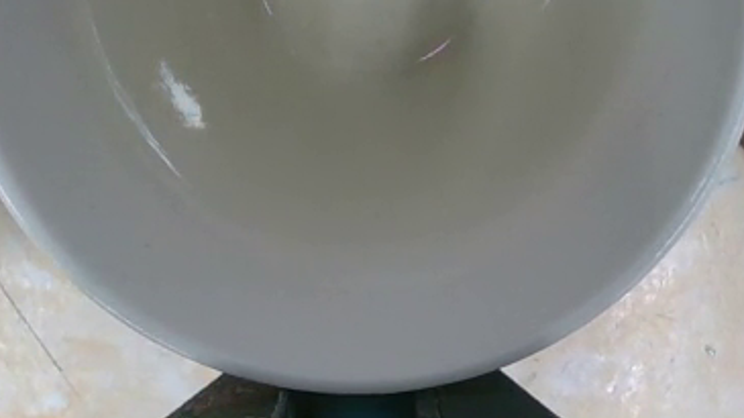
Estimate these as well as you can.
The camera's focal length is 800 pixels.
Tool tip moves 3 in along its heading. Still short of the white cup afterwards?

Nope.

